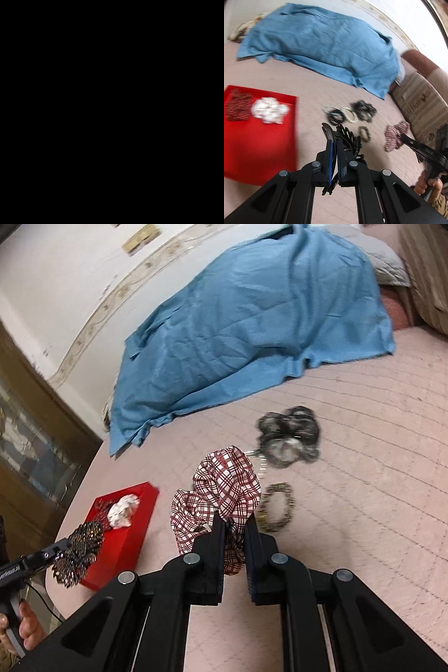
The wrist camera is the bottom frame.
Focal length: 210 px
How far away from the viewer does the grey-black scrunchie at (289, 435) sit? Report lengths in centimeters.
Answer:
It's 28 cm away.
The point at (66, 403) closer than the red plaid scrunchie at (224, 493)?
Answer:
No.
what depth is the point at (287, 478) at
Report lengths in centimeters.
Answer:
Its depth is about 27 cm.
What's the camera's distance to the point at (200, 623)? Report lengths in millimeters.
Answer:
Roughly 176 mm from the viewpoint.
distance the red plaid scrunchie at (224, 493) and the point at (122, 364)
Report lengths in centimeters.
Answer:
Roughly 93 cm in a straight line.
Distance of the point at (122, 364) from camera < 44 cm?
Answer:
No.
